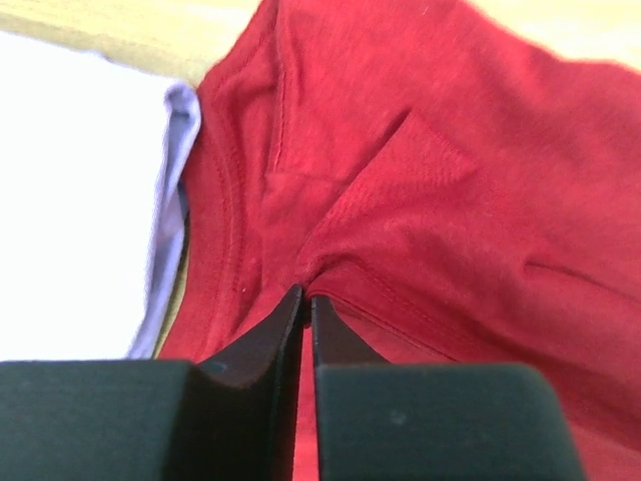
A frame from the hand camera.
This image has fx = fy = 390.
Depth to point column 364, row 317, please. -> Depth: 166 mm.
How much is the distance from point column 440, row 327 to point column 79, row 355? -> It comes to 157 mm.
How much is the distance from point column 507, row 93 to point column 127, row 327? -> About 181 mm, straight-line.
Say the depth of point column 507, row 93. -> I'd say 148 mm.
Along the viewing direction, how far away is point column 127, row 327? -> Maybe 167 mm.
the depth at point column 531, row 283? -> 155 mm.
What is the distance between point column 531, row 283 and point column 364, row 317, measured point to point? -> Roughly 68 mm in a straight line.
